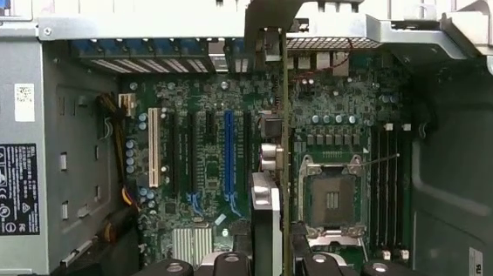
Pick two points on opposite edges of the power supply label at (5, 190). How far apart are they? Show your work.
Actual size: about 6.3 cm
Endpoints: (5, 144), (5, 235)
Size in pixels = 235 - 144 = 91 px
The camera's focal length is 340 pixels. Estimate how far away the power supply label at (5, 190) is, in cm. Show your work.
Distance = focal length * actual size / size in pixels = 340 * 6.3 / 91 = 23.5 cm
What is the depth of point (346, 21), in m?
0.233
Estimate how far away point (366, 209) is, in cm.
38.6
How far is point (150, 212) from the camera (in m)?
0.378
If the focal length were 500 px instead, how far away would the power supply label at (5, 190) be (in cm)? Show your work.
Distance = focal length * actual size / size in pixels = 500 * 6.3 / 91 = 34.6 cm
